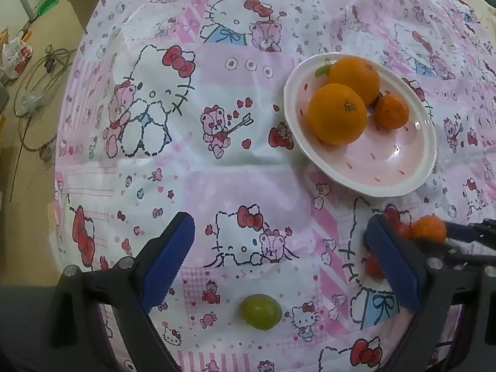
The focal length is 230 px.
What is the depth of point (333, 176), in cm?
19.4
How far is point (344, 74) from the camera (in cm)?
23.7
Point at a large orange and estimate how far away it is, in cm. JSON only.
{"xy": [336, 112], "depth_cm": 20.1}
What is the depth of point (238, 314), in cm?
15.2
